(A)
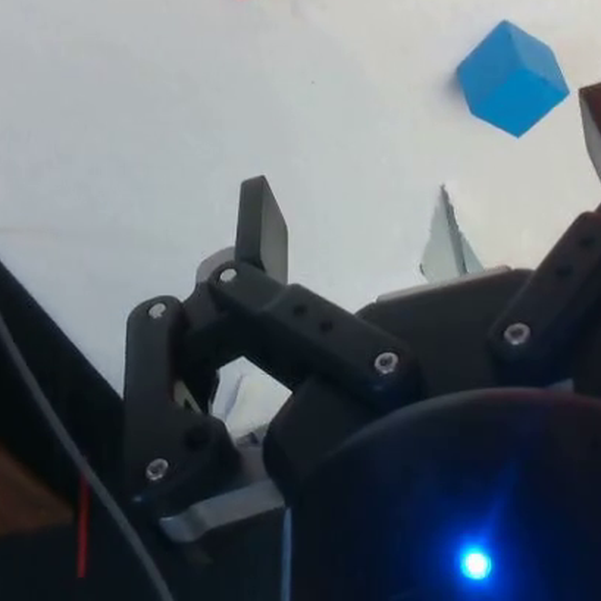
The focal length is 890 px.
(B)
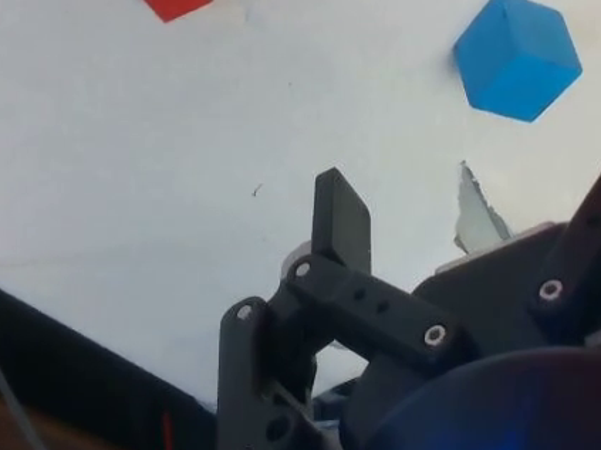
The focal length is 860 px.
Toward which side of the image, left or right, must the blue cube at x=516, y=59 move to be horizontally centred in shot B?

Left.

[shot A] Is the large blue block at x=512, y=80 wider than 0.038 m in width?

Yes.

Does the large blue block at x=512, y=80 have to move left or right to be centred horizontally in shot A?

Left.

